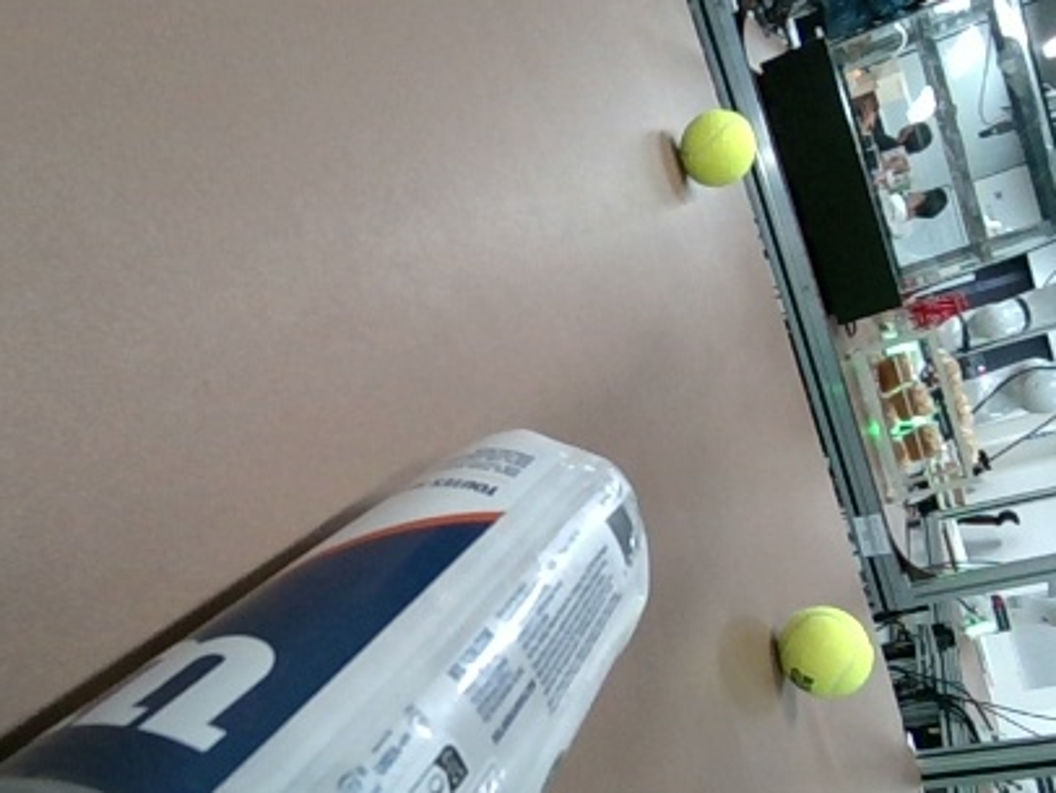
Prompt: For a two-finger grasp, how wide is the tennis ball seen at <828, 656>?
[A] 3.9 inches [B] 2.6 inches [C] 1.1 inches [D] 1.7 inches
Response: B

